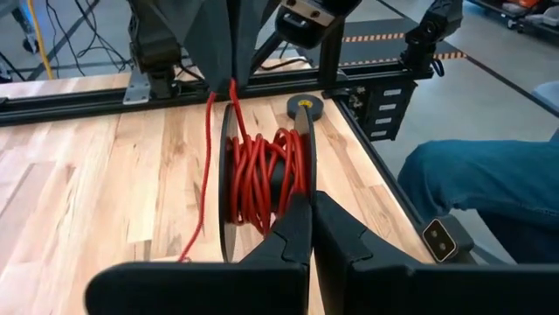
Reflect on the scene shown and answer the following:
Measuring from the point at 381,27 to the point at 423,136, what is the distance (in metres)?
1.755

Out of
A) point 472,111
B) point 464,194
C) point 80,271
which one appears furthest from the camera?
point 472,111

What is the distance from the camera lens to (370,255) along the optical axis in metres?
0.062

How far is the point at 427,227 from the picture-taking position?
0.375 metres

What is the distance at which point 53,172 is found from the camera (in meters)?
0.480

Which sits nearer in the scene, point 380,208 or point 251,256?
point 251,256

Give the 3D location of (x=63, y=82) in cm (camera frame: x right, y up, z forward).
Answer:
(-54.1, 19.2, 69.4)

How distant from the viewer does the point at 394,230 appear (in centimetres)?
40.6

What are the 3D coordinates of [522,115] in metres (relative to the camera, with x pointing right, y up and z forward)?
(1.585, 0.297, 1.841)

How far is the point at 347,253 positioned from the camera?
6.3cm

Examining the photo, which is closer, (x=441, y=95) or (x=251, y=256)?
(x=251, y=256)

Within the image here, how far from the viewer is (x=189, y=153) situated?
518mm

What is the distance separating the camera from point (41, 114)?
0.576 m

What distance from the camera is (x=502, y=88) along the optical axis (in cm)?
207.6

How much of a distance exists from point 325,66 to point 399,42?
2.405 m

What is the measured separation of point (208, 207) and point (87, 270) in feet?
0.557

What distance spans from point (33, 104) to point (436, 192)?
900mm

